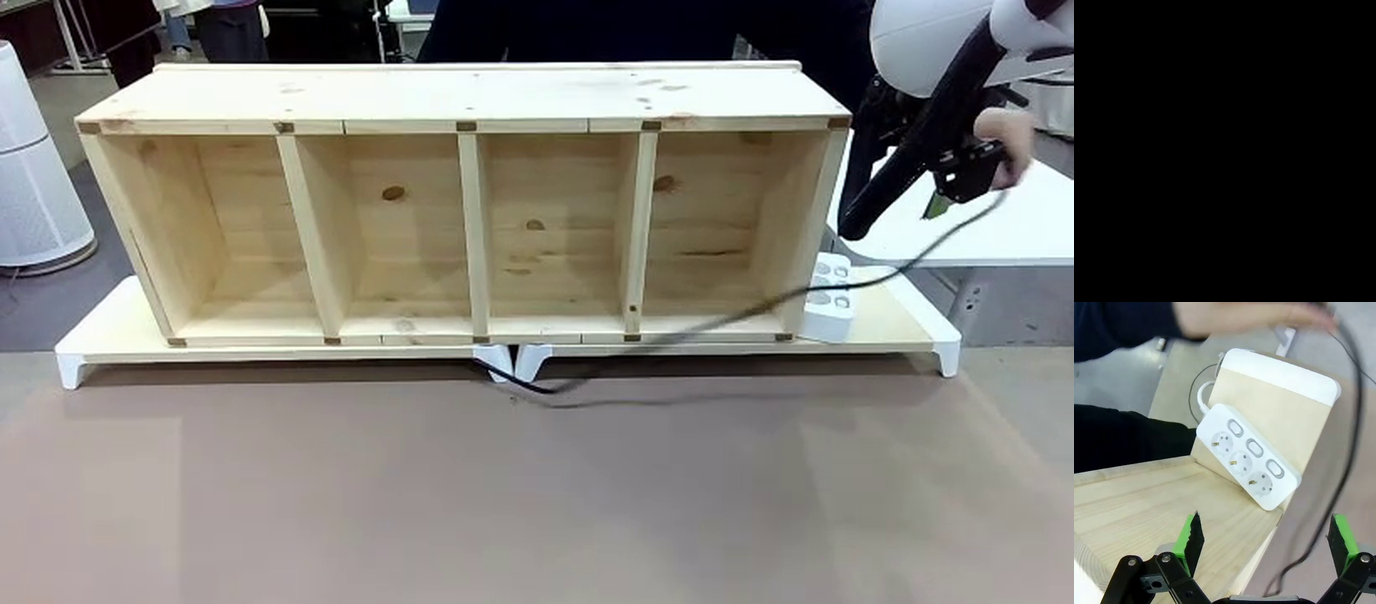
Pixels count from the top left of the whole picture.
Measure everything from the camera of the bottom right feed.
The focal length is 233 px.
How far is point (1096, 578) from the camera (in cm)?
11.7
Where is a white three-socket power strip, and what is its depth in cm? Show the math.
Pixel: (1249, 457)
Edge pixels: (1205, 414), (1287, 496)
Size in pixels = √((1287 - 1205)² + (496 - 414)²) = 116 px
Actual size ≈ 18.1 cm
Depth = focal length × actual size / size in pixels = 233 × 18.1 / 116 = 36.4 cm
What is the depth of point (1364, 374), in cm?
114.0
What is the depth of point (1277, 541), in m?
0.430
